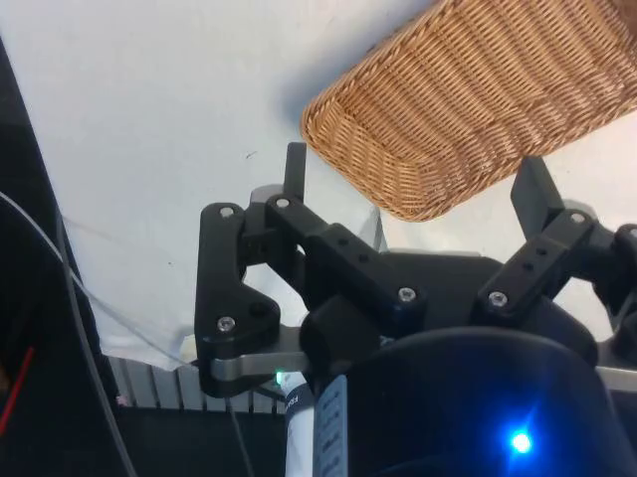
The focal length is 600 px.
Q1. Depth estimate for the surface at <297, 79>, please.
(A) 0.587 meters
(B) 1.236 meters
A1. A

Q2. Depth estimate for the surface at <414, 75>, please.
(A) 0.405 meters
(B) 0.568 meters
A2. B

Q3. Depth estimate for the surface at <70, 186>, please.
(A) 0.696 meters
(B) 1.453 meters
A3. A

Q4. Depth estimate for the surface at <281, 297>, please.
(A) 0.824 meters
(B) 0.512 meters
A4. A

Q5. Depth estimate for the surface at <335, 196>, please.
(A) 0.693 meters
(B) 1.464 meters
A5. A

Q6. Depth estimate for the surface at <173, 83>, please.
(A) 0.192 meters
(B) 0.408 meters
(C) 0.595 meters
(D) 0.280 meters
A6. C

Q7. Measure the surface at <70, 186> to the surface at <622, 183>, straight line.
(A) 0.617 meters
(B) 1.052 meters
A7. A

